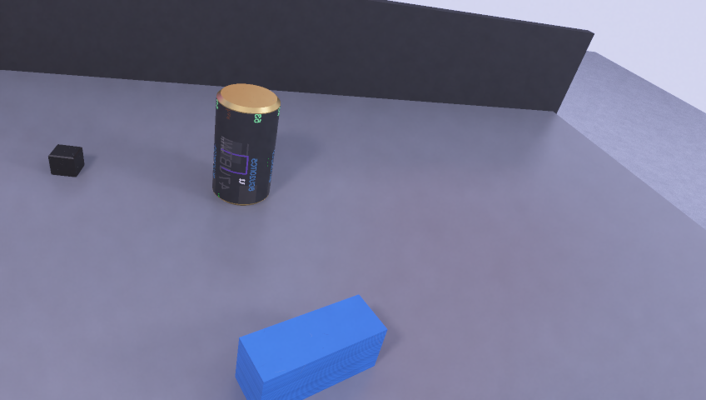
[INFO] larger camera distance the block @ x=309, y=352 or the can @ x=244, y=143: the can
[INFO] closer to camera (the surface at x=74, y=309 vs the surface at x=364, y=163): the surface at x=74, y=309
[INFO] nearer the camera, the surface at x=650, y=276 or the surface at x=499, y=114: the surface at x=650, y=276
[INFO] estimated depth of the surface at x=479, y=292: 514 mm
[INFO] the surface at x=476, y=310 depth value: 491 mm
